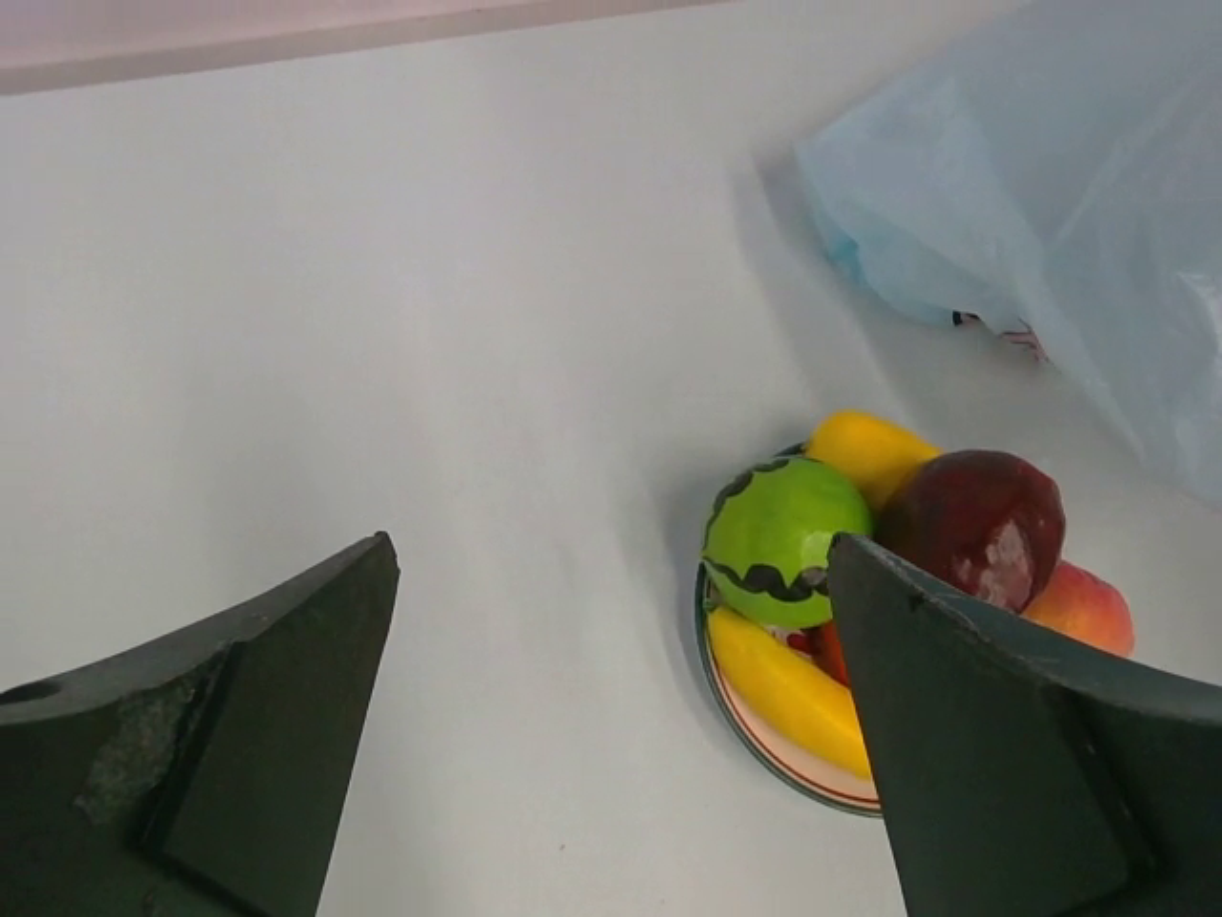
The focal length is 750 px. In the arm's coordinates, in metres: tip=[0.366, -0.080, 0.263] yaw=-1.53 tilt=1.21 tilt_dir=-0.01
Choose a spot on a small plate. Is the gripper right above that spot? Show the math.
Small plate: pixel (793, 761)
Spot straight below the gripper: (541, 641)
Offset right in the image ≈ 0.123 m
Offset up in the image ≈ -0.057 m
Image right, in the arm's axes = (cos(yaw), sin(yaw)) = (cos(-1.53), sin(-1.53)) = (0.041, -0.999)
Image up, in the arm's axes = (-sin(yaw), cos(yaw)) = (0.999, 0.041)
Move = offset right * image right + offset up * image up = 0.123 * (0.041, -0.999) + (-0.057) * (0.999, 0.041) = (-0.052, -0.125) m
Goal = tip + move = (0.366, -0.080) + (-0.052, -0.125) = (0.314, -0.205) m
Length of the move = sqrt((-0.052)^2 + (-0.125)^2) = 0.135 m
Lined up (within 0.02 m)? 0.135 >= 0.02, so no
